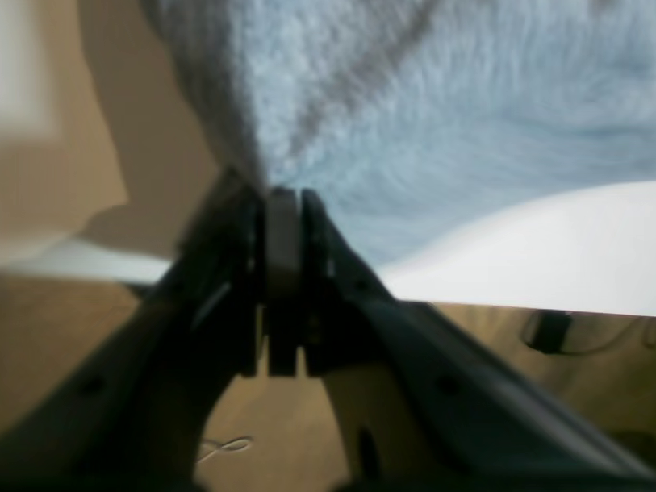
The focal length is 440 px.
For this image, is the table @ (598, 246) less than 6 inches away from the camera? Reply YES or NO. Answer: NO.
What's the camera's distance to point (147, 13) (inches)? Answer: Approximately 5.3 inches.
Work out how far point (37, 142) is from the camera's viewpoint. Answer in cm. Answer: Approximately 13.6 centimetres.
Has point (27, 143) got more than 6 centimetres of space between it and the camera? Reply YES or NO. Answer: YES.
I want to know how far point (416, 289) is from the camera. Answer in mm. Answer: Approximately 216 millimetres.
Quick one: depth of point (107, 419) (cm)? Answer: Approximately 5.5 centimetres.
